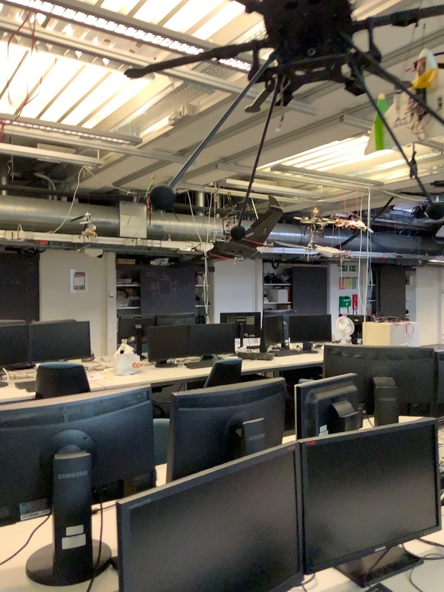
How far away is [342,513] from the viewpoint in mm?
1431

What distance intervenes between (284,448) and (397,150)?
1.04m

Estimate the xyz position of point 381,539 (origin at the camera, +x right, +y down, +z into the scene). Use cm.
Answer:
(49, 75, 151)

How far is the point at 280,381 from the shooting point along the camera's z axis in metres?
2.03

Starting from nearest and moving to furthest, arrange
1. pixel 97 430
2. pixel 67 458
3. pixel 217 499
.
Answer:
pixel 217 499 → pixel 67 458 → pixel 97 430

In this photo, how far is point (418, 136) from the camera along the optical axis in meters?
1.51

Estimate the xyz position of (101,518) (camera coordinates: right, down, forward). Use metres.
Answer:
(-0.41, 0.75, 1.65)

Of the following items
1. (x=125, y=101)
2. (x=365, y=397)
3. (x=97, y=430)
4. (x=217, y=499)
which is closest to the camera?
(x=217, y=499)

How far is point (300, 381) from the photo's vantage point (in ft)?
6.72

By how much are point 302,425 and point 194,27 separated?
2.32 meters

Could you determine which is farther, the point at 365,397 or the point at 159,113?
the point at 159,113

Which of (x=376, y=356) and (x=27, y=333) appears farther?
(x=27, y=333)

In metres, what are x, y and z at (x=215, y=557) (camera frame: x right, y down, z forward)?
(-0.02, 0.61, 1.14)

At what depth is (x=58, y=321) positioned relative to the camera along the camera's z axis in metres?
4.73

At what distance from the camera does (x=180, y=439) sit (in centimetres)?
170

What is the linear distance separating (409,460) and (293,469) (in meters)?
0.46

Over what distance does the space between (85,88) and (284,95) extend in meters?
3.04

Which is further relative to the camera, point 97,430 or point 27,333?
point 27,333

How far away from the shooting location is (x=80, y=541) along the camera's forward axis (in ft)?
4.57

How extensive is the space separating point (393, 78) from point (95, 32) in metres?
1.84

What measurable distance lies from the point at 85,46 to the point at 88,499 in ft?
7.07

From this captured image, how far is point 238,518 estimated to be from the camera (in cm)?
120

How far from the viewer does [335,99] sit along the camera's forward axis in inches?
129
